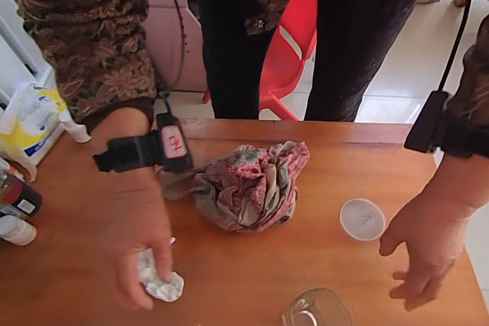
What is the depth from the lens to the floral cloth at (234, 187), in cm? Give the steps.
Opposite edges: (164, 196), (308, 149)
Actual span across the line of sight ≈ 23.6 cm
Span in pixels = √((308 − 164)² + (196 − 149)²) = 151 px
Focal length ≈ 280 px
Distance = focal length × actual span ÷ span in pixels = 280 × 23.6 ÷ 151 = 43.8 cm
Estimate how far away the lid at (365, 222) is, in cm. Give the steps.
Opposite edges: (339, 220), (385, 220)
Actual span across the line of sight ≈ 7.7 cm
Span in pixels = 385 − 339 = 46 px
Distance = focal length × actual span ÷ span in pixels = 280 × 7.7 ÷ 46 = 46.9 cm
